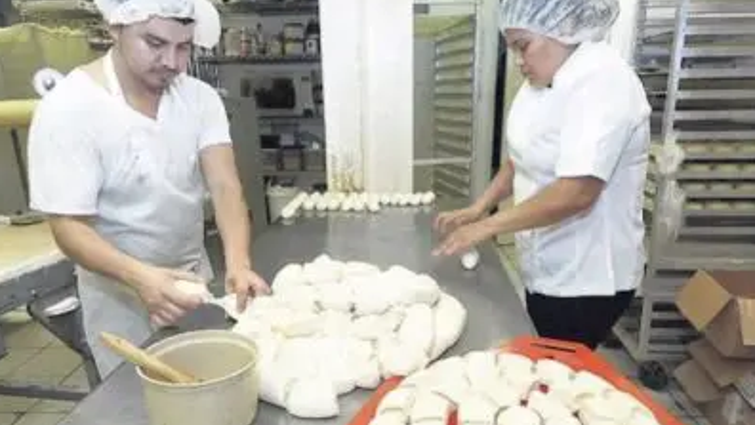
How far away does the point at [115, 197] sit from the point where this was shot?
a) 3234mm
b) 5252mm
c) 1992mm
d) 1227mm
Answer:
c) 1992mm
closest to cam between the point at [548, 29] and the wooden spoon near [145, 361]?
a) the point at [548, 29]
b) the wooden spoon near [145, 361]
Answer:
b) the wooden spoon near [145, 361]
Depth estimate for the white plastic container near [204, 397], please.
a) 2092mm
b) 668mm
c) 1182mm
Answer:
c) 1182mm
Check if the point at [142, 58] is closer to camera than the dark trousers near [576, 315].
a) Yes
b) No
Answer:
a) Yes
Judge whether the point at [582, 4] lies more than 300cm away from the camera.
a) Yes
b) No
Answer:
b) No
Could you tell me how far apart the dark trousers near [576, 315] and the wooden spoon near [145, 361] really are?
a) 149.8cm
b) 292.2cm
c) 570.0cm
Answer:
a) 149.8cm
